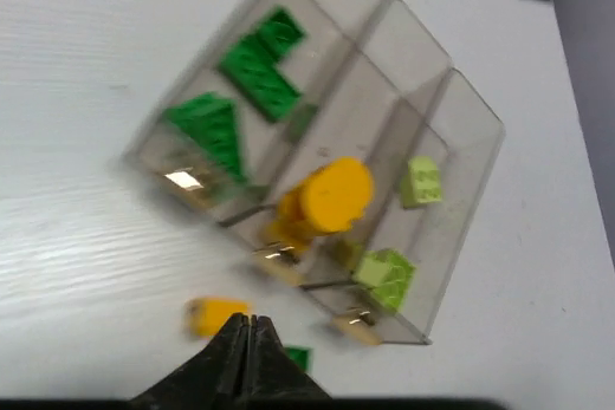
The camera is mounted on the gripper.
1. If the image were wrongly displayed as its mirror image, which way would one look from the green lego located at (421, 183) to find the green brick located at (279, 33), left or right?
right
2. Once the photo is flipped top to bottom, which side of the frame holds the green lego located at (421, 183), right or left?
right
